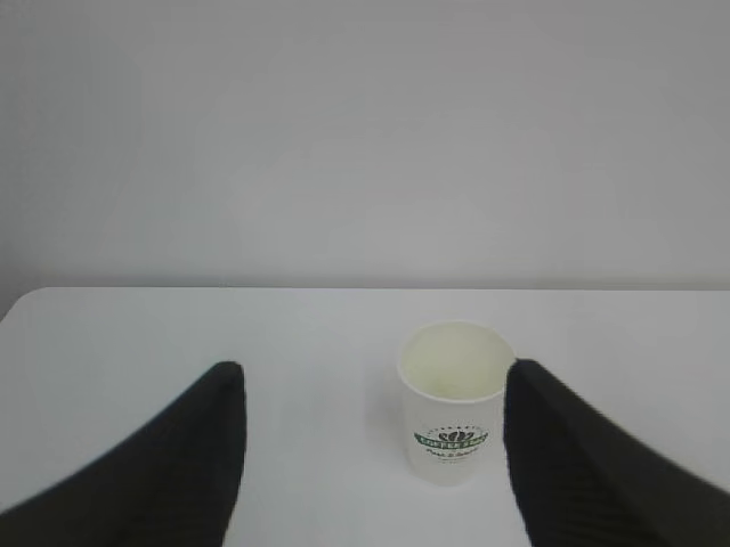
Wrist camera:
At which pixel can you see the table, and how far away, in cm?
(138, 331), 59 centimetres

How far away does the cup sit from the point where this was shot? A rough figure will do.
Maybe 38 centimetres.

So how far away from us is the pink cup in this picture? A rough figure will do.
This image doesn't seem to have a pink cup in it.

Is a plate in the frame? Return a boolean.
false

